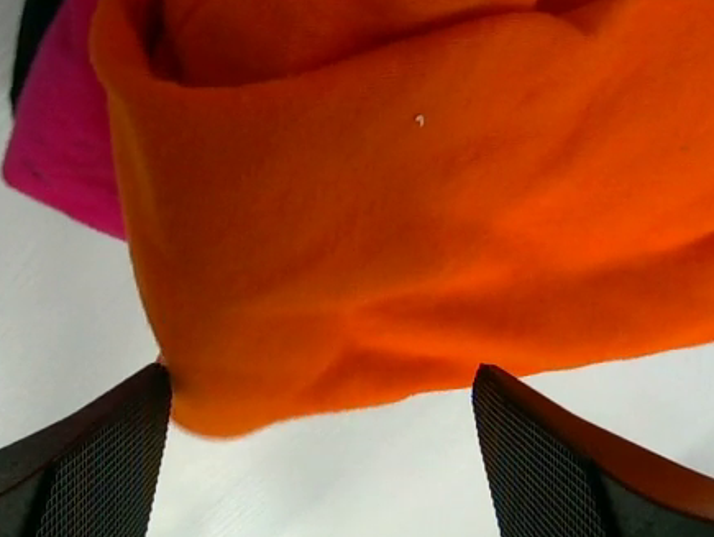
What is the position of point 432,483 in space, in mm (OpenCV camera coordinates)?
(57, 163, 483)

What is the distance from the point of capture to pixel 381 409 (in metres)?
0.423

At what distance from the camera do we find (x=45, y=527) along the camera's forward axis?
8.1 cm

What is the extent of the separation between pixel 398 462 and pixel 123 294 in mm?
235

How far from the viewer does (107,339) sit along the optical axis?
13.21 inches

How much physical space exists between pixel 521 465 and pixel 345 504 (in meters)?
0.379

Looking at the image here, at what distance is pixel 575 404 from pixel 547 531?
0.400 meters

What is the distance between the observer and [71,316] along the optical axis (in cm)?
32.3

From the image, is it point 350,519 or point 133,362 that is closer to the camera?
point 133,362

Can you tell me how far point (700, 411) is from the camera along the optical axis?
0.529 m

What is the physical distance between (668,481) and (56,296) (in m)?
0.300

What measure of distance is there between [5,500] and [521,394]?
8.8 centimetres

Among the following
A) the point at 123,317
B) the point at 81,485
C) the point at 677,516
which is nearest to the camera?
the point at 677,516

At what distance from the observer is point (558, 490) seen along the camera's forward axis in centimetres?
9.8

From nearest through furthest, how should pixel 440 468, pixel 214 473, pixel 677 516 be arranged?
pixel 677 516 < pixel 214 473 < pixel 440 468

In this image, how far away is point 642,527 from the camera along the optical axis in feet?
0.237

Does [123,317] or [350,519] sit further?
[350,519]

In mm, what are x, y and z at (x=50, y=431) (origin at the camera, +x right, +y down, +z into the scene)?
(-50, 26, 101)

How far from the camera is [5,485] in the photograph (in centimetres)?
7.8

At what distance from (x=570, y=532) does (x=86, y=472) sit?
0.240 feet

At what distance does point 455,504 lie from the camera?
0.506 meters

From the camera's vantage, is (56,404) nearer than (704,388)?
Yes

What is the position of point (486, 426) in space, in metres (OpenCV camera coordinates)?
(0.029, 0.035, 0.143)
